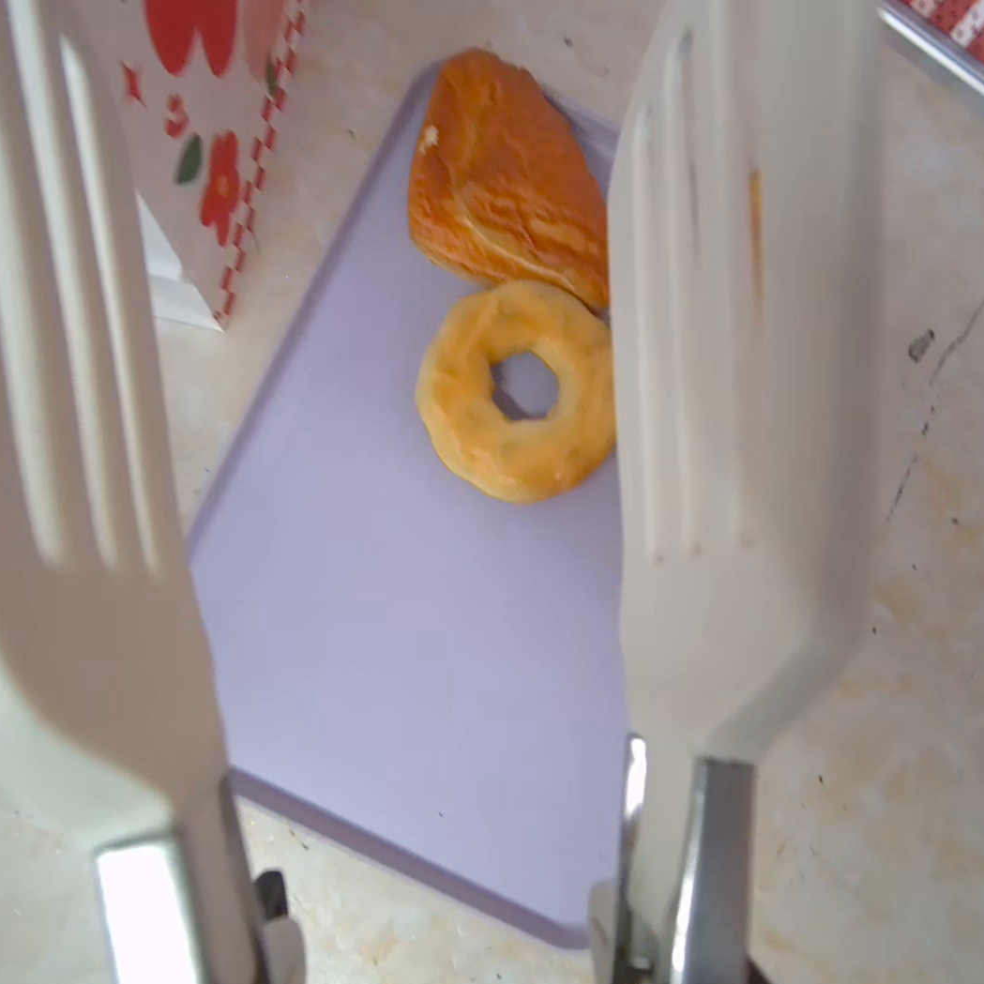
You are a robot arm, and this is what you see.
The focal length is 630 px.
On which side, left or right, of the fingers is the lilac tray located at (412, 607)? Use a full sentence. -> From the hand's current position, the lilac tray located at (412, 607) is to the left.
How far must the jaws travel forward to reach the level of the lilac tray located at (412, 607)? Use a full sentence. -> Along where the gripper points, the separation between its tips and the lilac tray located at (412, 607) is 0.209 metres.
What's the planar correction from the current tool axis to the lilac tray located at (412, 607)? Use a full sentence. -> The in-plane displacement from the gripper axis to the lilac tray located at (412, 607) amounts to 0.020 metres to the left and 0.079 metres down.
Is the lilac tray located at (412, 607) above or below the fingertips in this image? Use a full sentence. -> In the image, the lilac tray located at (412, 607) is above the fingertips.
